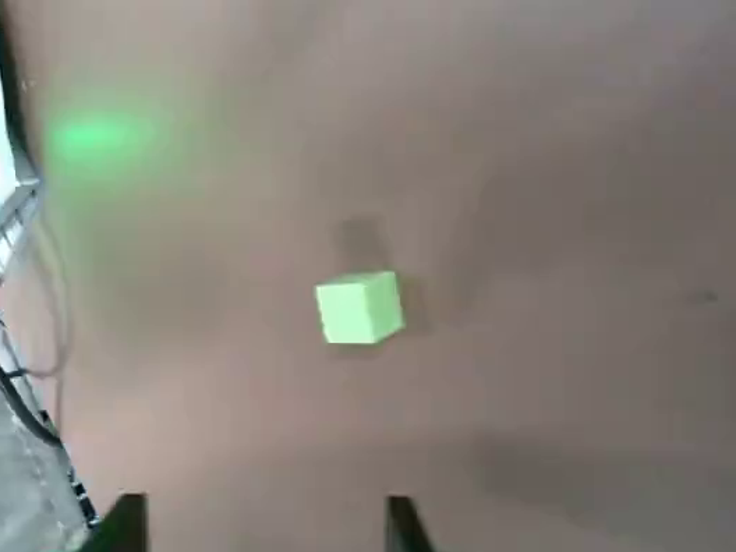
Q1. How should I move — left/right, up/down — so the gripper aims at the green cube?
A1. Correction is 28 mm to the right and 58 mm up.

